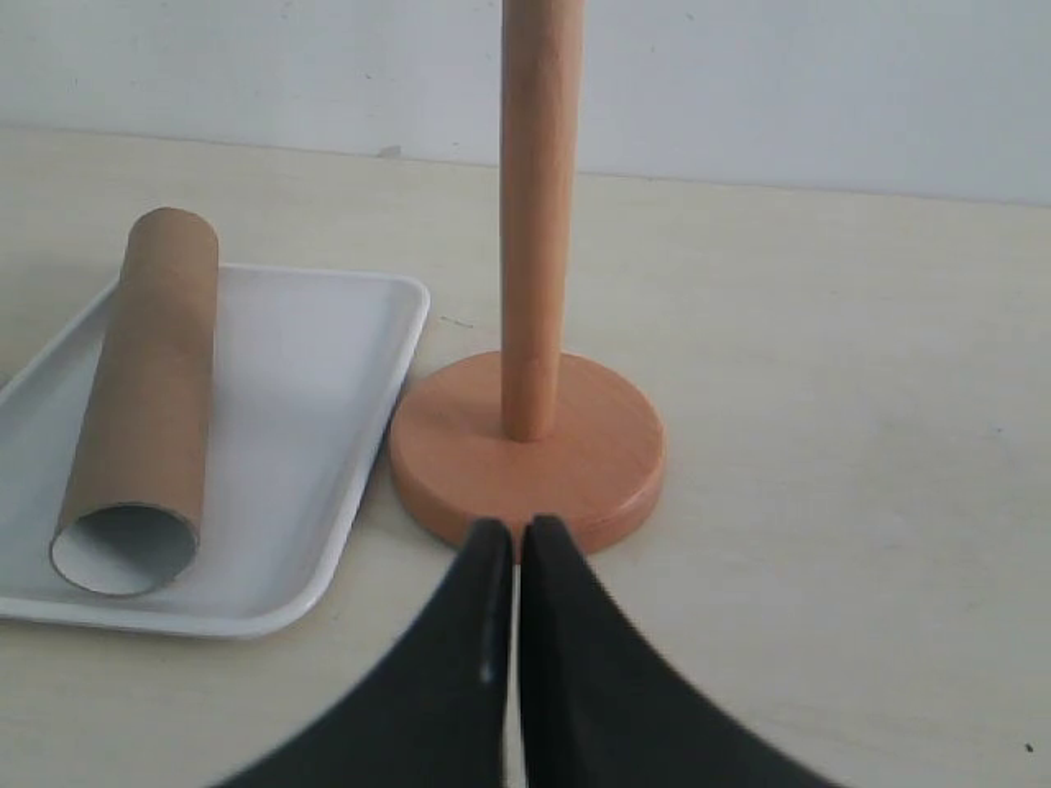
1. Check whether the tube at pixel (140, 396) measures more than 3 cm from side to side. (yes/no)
Yes
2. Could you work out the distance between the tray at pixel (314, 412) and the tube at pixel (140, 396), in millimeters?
About 87 mm
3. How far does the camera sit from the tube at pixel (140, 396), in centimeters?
About 35 cm
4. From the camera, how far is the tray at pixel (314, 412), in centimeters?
About 42 cm
